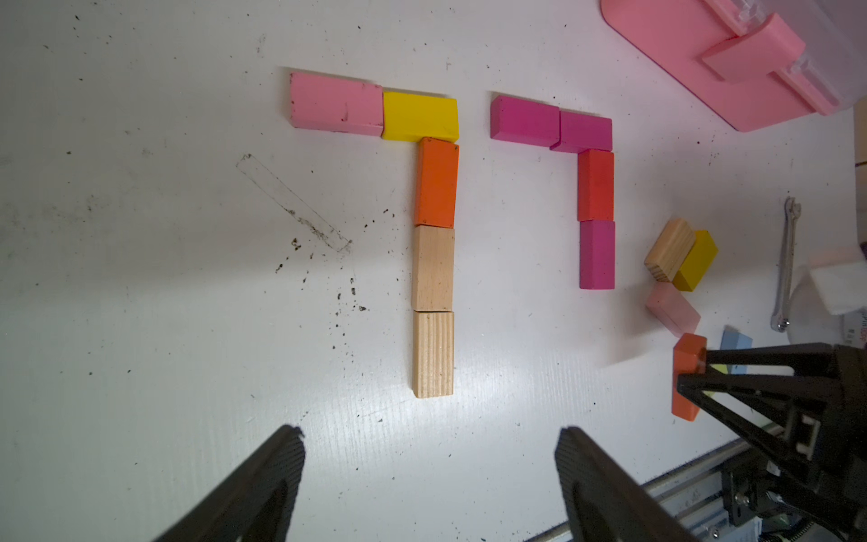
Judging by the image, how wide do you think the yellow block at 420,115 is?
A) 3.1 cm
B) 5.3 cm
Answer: A
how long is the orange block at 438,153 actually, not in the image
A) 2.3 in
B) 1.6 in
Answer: A
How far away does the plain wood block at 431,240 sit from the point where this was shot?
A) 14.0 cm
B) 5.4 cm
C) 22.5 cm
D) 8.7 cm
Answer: C
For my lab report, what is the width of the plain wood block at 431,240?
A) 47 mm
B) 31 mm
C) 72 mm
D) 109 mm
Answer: B
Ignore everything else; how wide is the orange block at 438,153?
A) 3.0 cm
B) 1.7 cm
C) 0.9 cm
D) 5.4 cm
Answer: A
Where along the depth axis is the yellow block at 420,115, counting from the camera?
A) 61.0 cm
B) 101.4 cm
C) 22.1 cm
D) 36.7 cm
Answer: C
